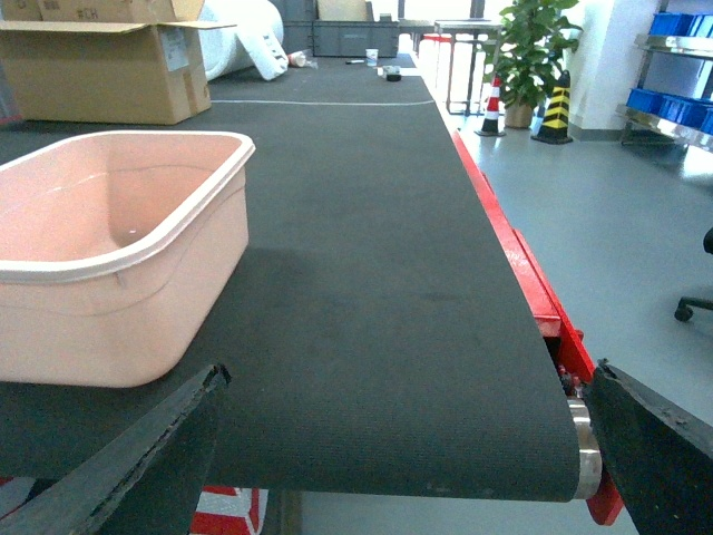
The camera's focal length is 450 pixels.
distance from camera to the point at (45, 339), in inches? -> Roughly 13.3 inches from the viewpoint.
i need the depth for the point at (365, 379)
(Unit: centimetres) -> Somewhere near 40.7 centimetres.
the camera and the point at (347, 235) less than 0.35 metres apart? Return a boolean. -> false
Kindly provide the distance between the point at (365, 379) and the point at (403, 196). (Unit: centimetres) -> roughly 46.3 centimetres
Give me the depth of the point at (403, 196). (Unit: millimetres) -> Maybe 798 millimetres.
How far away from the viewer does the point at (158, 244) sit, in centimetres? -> Approximately 31.9 centimetres.
